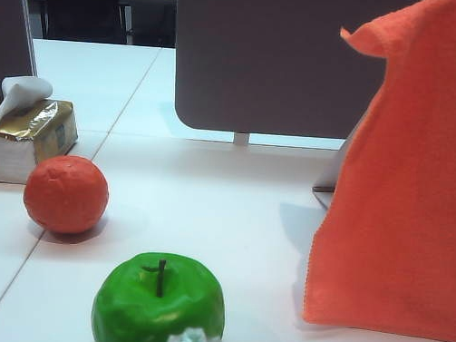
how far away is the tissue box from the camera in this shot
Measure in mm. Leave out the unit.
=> 450
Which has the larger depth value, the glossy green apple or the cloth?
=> cloth
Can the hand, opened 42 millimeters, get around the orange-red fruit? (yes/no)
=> no
